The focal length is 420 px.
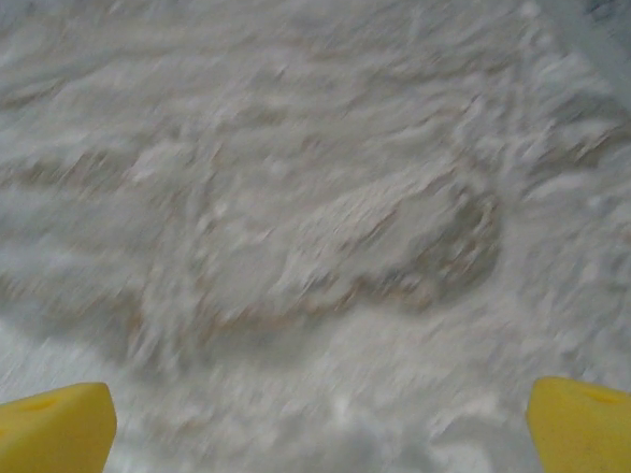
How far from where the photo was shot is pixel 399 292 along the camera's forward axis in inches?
10.54

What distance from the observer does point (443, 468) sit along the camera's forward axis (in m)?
0.22

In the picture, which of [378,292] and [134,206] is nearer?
[378,292]

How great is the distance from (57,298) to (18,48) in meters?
0.27

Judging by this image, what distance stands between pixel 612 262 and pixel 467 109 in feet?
0.49

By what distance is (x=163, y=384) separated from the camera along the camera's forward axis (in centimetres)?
25.4

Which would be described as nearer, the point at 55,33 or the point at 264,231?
the point at 264,231

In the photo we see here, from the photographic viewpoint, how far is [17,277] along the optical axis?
0.29 metres

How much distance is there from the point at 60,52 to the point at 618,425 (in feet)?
1.58

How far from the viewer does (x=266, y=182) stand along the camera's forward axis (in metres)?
0.31

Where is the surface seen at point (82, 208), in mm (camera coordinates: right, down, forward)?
(-176, -21, 315)

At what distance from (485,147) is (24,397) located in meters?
0.35

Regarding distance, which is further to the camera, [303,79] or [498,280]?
[303,79]

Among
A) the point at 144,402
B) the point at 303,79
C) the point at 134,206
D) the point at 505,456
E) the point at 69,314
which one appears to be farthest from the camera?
the point at 303,79

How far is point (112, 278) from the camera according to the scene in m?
0.29

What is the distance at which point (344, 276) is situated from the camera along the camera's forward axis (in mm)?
275

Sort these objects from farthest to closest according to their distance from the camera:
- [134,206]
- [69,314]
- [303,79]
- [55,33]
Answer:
[55,33], [303,79], [134,206], [69,314]

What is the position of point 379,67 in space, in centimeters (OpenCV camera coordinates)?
(5.4, -14.2, 35.3)

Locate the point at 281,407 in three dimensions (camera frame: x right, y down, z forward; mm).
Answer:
(-20, 100, 243)

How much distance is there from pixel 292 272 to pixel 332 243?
0.03 meters

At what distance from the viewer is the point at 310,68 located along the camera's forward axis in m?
0.36

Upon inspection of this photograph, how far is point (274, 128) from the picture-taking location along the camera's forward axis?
333 mm
